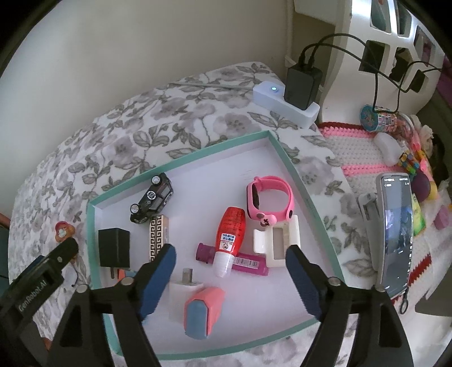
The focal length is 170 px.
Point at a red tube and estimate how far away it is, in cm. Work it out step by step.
Position in the image: (231, 228)
Edge pixels: (215, 239), (240, 245)
Span in the image = √((240 − 215)² + (245 − 239)²) = 26 px
Actual span ≈ 2.6 cm
Distance from the camera = focal length × actual span / span in the image = 170 × 2.6 / 26 = 17.0 cm
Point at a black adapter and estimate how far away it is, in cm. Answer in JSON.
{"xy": [303, 79], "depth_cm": 17.9}
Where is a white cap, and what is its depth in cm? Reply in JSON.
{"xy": [223, 260], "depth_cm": 15.7}
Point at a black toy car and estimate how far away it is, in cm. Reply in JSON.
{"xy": [157, 195], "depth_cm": 19.7}
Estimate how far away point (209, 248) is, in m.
0.182
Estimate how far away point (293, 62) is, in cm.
33.6
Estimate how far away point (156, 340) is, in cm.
15.2
